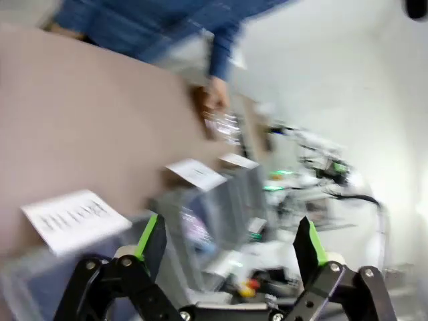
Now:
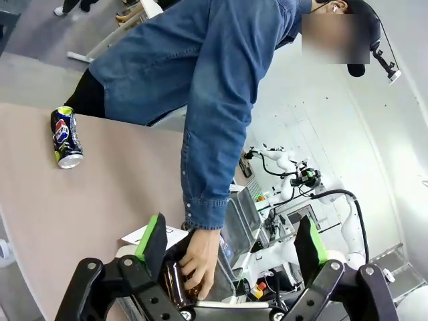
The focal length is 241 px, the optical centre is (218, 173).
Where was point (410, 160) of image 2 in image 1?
out of view
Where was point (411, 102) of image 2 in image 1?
out of view
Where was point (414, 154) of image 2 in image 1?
out of view
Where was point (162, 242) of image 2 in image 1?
on the gripper
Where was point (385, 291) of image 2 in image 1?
on the gripper
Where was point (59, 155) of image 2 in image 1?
out of view
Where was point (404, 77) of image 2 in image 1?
out of view
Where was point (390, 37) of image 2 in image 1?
out of view
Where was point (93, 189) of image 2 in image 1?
out of view
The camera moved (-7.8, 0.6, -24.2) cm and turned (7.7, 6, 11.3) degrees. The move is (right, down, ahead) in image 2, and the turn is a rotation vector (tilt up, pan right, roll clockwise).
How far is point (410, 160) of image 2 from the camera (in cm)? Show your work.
Same point in image 1: out of view, so can't triangulate
Depth by eye ≈ 214.3 cm
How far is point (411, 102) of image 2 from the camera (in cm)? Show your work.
Same point in image 1: out of view, so can't triangulate
Depth by eye ≈ 170.0 cm
